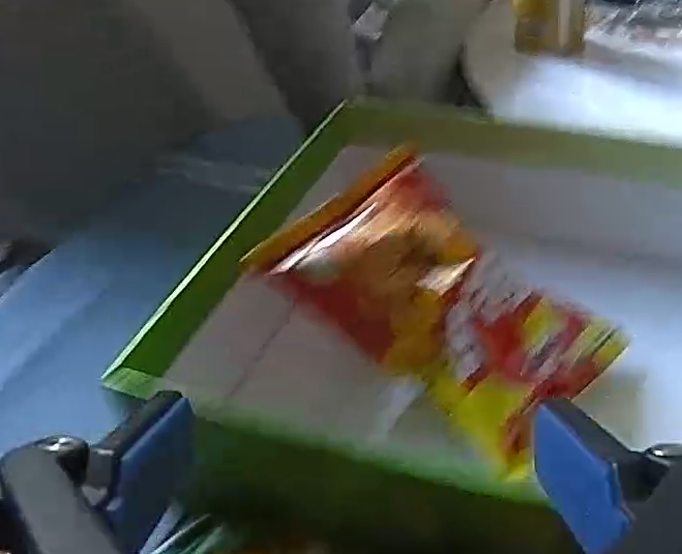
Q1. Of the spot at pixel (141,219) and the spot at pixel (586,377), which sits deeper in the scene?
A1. The spot at pixel (141,219) lies farther out.

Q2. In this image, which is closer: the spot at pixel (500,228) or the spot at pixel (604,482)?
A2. Looks like the spot at pixel (604,482).

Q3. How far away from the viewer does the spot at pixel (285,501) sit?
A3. 24.1 centimeters or so.

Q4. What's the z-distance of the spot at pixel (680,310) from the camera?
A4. Looks like 32.2 centimeters.

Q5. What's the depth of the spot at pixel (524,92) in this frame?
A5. I'd estimate 70.9 centimeters.

